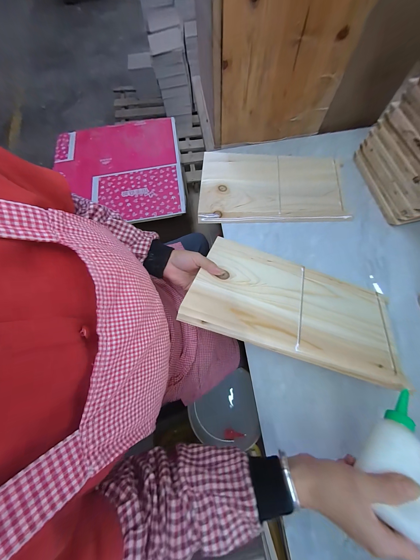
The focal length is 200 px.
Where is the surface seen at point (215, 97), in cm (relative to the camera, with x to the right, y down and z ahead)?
(1.4, -44.4, 48.1)

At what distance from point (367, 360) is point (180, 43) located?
172.6 centimetres

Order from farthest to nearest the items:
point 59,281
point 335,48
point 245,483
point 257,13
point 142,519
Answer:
point 335,48 > point 257,13 > point 245,483 > point 142,519 > point 59,281

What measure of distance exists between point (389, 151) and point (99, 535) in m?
0.781

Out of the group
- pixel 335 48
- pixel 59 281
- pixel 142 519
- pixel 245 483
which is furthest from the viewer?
pixel 335 48

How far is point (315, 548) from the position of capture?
30.8cm

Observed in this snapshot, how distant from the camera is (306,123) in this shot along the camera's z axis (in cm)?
54.6

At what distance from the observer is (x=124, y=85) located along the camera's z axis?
5.547ft

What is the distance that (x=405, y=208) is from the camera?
433mm

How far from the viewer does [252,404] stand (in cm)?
64.3

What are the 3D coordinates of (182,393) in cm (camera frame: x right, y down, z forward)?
(-6.5, 26.9, 46.9)

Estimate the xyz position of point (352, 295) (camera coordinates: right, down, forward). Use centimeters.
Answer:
(27.9, 3.0, 38.7)

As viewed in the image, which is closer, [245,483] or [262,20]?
[245,483]

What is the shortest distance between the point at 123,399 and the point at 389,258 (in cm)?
58.3

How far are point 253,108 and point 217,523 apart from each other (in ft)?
2.557

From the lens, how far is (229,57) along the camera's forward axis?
41.0 cm

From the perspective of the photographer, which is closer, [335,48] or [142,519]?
[142,519]

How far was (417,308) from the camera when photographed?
411 mm

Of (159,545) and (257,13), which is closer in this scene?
(159,545)

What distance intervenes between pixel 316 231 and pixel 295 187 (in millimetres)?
123

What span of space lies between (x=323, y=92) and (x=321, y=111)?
0.045 metres

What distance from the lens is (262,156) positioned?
542 mm

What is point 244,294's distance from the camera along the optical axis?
363 millimetres
